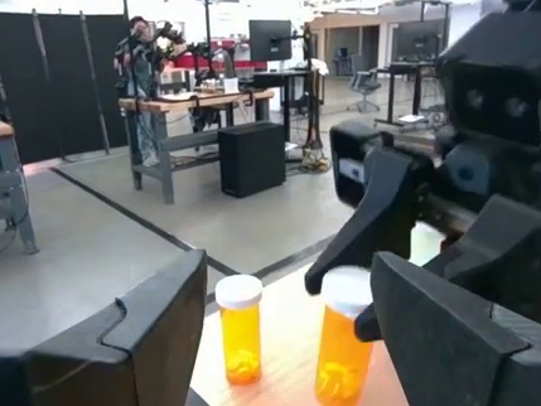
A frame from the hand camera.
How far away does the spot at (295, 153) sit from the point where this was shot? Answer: 178.4 inches
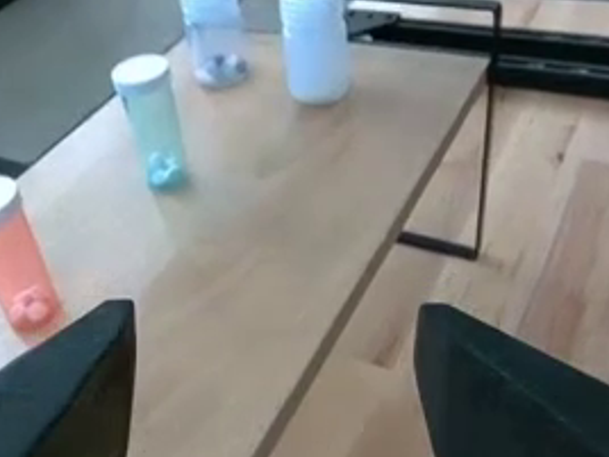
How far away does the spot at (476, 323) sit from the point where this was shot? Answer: 4.0 inches
